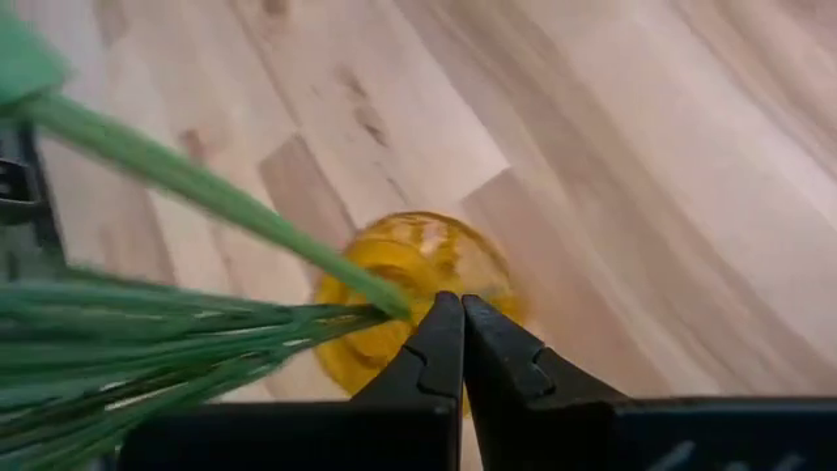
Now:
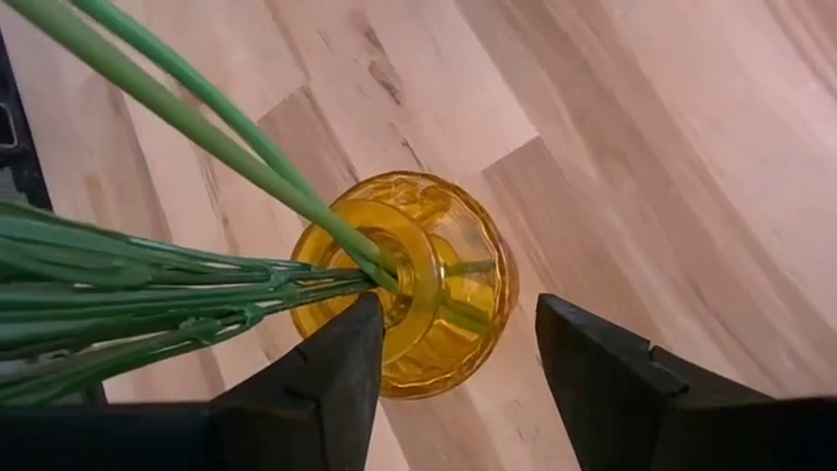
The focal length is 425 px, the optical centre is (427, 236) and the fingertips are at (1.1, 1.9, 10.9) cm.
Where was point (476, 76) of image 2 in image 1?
[452, 116]
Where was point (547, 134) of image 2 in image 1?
[517, 164]
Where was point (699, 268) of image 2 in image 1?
[668, 284]
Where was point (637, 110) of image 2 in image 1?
[598, 138]
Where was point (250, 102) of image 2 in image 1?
[248, 151]
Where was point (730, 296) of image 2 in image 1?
[699, 309]
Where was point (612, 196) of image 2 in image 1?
[581, 217]
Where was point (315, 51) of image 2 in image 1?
[306, 102]
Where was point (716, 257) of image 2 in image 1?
[682, 271]
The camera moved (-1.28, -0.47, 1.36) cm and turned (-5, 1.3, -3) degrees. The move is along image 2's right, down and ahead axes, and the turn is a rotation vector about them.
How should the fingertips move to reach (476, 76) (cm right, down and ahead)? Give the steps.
In image 1: (452, 116)
Lens distortion: small
With the camera's turn undone = (452, 116) rotated by (5, -1.3, 3) degrees = (450, 76)
Shift in x = 450 - 476 = -26 px
Pixels from centre = 450 - 427 = 23 px
Depth = (focal length · move right - pixels from centre · move ahead) / shift = (425 · (-1.28) - 23 · 1.36) / (-26) = (-544 - 31.28) / (-26) = -575.28 / (-26) = 22.1 cm
Right of the camera = (x - centre x) · depth / focal length = (476 - 427) · 22.1 / 425 = 2.5 cm
Down from the camera = (y - centre y) · depth / focal length = (76 - 236) · 22.1 / 425 = -8.3 cm
Offset = (right, down, depth) - fingertips = (2.5, -8.3, 22.1) - (1.1, 1.9, 10.9) = (1.4, -10.2, 11.2) cm
Is that point where the fingertips would close? no
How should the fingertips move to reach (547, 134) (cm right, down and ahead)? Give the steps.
In image 1: (517, 164)
Lens distortion: small
With the camera's turn undone = (517, 164) rotated by (5, -1.3, 3) degrees = (513, 130)
Shift in x = 513 - 547 = -34 px
Pixels from centre = 513 - 427 = 86 px
Depth = (focal length · move right - pixels from centre · move ahead) / shift = (425 · (-1.28) - 86 · 1.36) / (-34) = (-544 - 116.96) / (-34) = -660.96 / (-34) = 19.4 cm
Right of the camera = (x - centre x) · depth / focal length = (547 - 427) · 19.4 / 425 = 5.5 cm
Down from the camera = (y - centre y) · depth / focal length = (134 - 236) · 19.4 / 425 = -4.7 cm
Offset = (right, down, depth) - fingertips = (5.5, -4.7, 19.4) - (1.1, 1.9, 10.9) = (4.4, -6.6, 8.5) cm
Is that point where the fingertips would close? no
